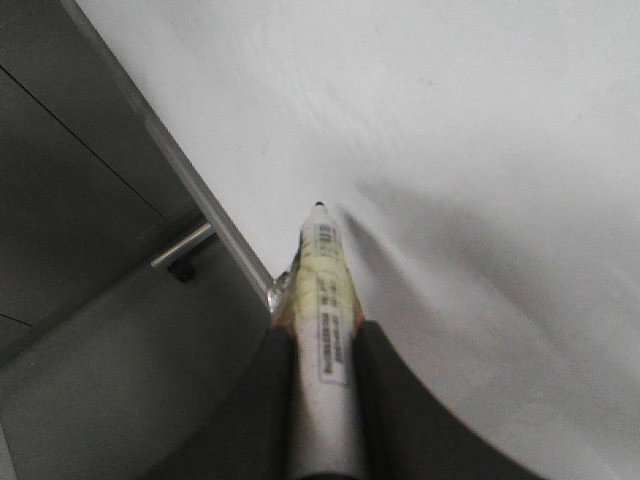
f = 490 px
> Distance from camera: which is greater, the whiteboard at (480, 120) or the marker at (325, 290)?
The whiteboard.
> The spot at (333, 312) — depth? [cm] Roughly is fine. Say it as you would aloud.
Eleven centimetres.
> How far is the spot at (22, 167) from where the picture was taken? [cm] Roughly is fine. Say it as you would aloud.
Ninety centimetres.
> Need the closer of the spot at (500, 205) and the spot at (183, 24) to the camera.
The spot at (500, 205).
